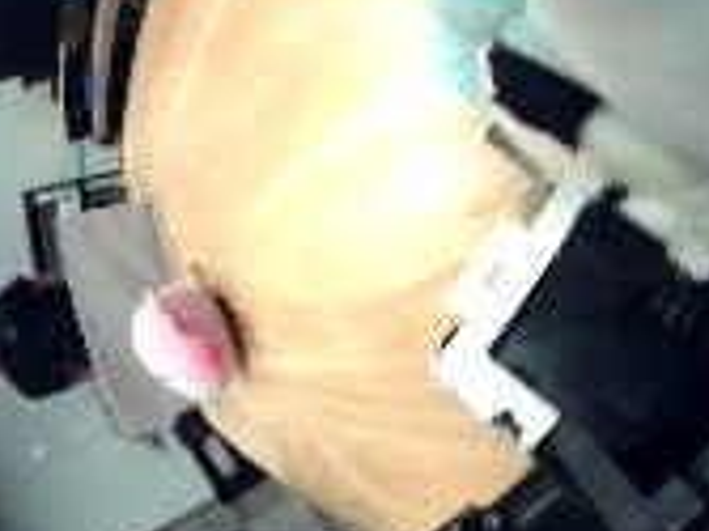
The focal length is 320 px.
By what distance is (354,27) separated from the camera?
0.352 feet

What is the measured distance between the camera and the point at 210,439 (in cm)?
229.5

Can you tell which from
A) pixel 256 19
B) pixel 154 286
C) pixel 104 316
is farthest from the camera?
pixel 154 286

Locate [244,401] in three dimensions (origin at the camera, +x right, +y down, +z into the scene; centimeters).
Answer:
(-15.3, 18.7, 41.6)

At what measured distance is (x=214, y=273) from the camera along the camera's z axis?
0.322 meters

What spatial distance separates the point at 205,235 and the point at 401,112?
0.868ft

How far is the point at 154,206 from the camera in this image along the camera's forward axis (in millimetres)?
484

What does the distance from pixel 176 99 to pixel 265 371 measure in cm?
29.4

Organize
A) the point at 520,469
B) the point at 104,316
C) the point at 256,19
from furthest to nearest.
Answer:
the point at 104,316, the point at 256,19, the point at 520,469

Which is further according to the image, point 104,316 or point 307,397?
point 104,316

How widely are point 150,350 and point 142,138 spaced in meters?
0.401

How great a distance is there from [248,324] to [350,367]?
14.3 centimetres

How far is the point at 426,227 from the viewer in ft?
0.377

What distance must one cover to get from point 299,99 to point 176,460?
3009mm

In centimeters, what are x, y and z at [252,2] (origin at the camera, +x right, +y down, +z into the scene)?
(-6.6, -15.6, 15.1)

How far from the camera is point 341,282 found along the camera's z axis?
0.164 meters

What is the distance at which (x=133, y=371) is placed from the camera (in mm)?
395

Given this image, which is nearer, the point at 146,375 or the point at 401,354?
the point at 401,354

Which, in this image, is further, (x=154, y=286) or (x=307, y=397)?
(x=154, y=286)

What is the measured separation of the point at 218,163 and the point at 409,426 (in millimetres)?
229

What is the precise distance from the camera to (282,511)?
8.931 feet

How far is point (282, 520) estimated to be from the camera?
2.705m

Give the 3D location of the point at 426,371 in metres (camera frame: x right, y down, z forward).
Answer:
(0.032, 0.049, 0.139)
